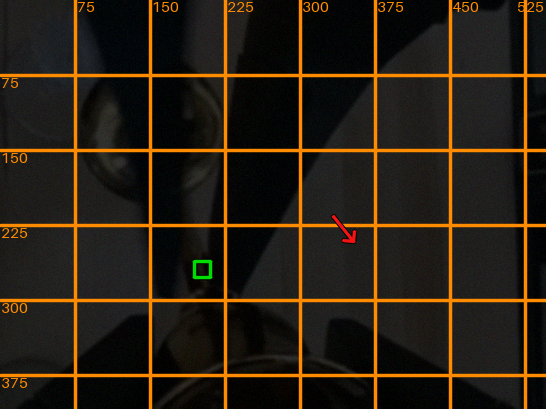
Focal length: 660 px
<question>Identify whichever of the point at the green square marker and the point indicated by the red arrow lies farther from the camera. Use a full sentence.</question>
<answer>Between the point at the green square marker and the point indicated by the red arrow, the object deeper in the scene is the point indicated by the red arrow.</answer>
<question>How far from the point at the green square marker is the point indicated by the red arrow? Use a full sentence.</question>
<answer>The direct distance between the point indicated by the red arrow and the point at the green square marker works out to 342 millimetres.</answer>
